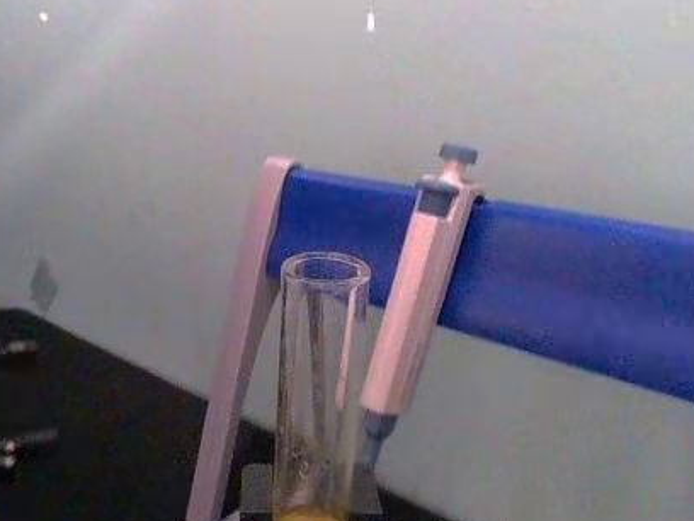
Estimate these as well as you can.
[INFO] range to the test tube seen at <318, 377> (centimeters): 12.1
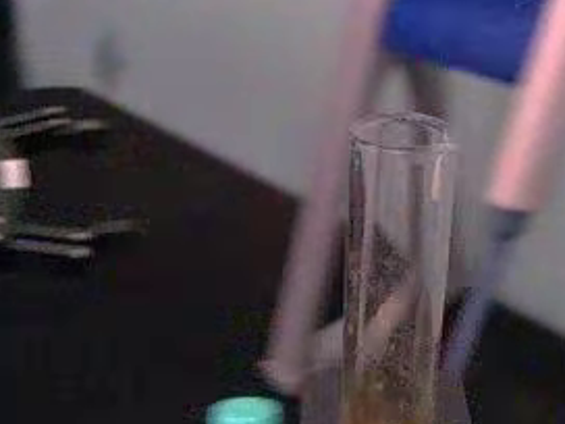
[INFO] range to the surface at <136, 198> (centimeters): 70.6
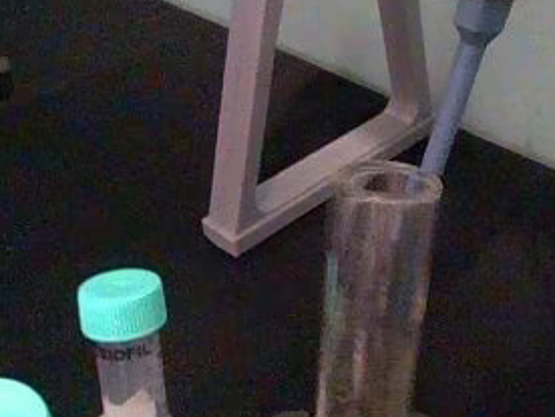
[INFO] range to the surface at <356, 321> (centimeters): 12.4
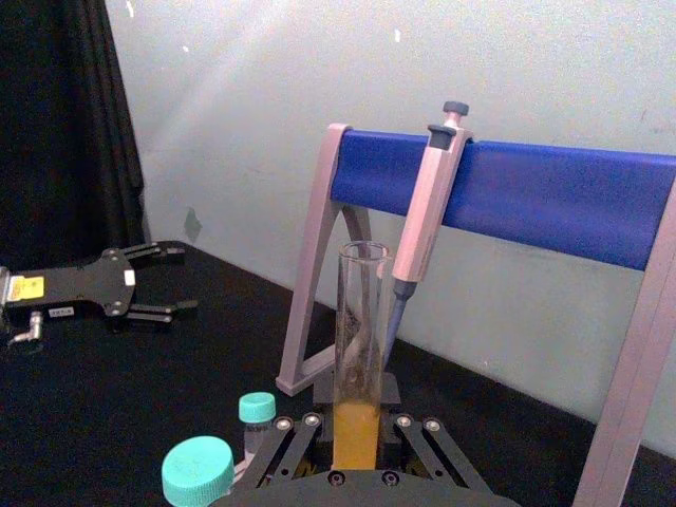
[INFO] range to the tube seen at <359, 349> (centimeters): 12.5
